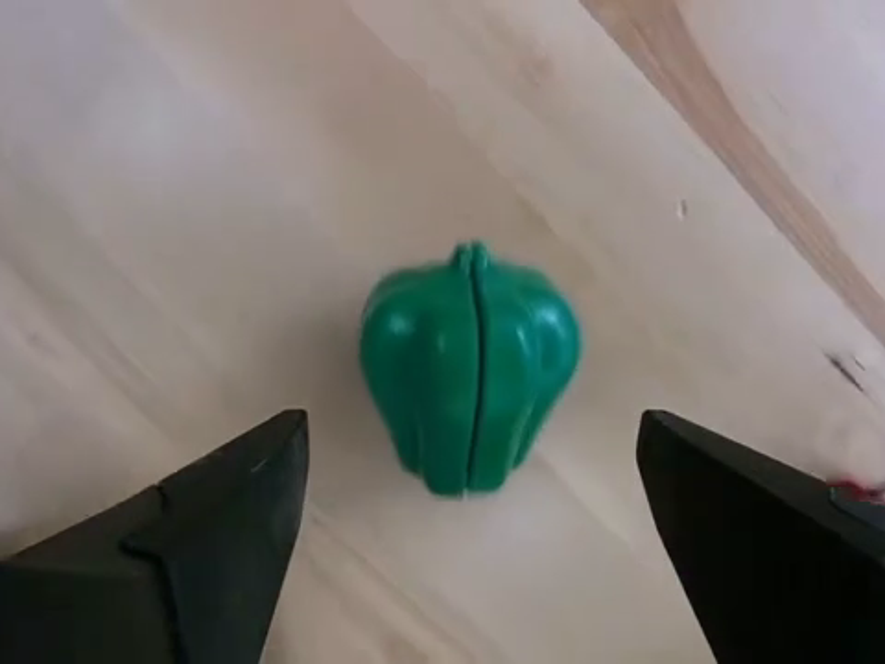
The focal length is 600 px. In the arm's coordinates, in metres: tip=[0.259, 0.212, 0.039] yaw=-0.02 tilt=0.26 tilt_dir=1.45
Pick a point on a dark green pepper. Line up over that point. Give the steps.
Dark green pepper: at (467, 369)
Going straight down, the gripper lands at: (478, 421)
Offset right in the picture ≈ -0.002 m
Offset up in the picture ≈ 0.012 m
Picture right, in the arm's axes = (cos(yaw), sin(yaw)) = (cos(-0.02), sin(-0.02)) = (1.000, -0.020)
Picture up, in the arm's axes = (-sin(yaw), cos(yaw)) = (0.020, 1.000)
Move = offset right · picture right + offset up · picture up = -0.002 · (1.000, -0.020) + 0.012 · (0.020, 1.000) = (-0.002, 0.012) m
New position = tip + move = (0.259, 0.212) + (-0.002, 0.012) = (0.257, 0.224) m
Length of the move = √((-0.002)² + 0.012²) = 0.012 m
Lined up before moving (within 0.02 m)? 0.012 < 0.02, so yes
